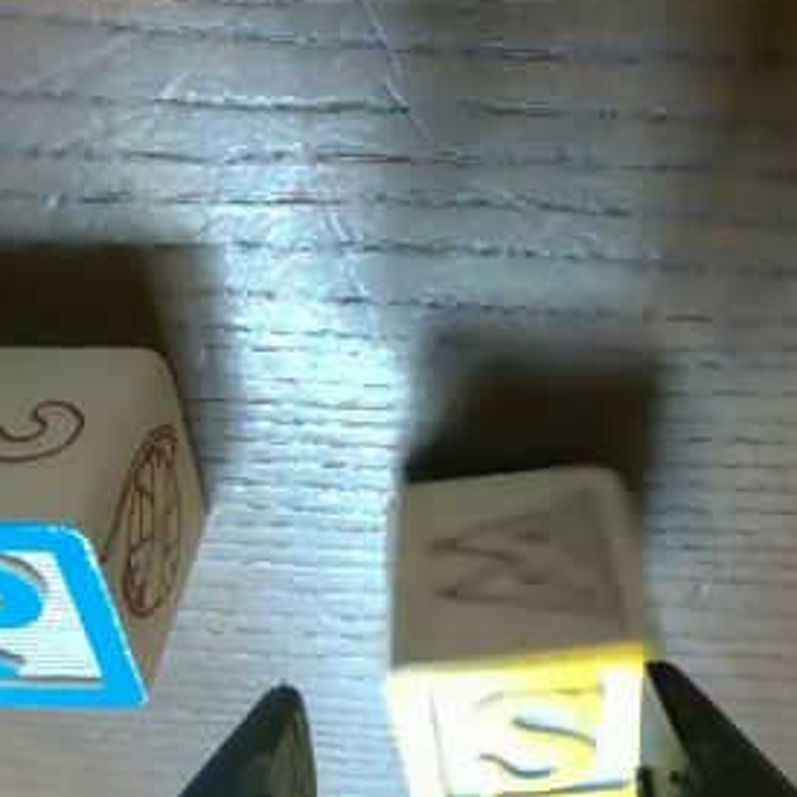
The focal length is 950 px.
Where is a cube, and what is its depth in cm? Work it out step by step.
Position in the image: (519, 559)
Edges: (392, 655), (644, 633)
Size in the image = sqrt((644 - 392)^2 + (655 - 633)^2) = 253 px
Actual size ≈ 2.7 cm
Distance from the camera = focal length * actual size / size in the image = 950 * 2.7 / 253 = 10.1 cm
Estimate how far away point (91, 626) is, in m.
0.100
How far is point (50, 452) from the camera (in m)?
0.099
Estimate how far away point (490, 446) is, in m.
0.123
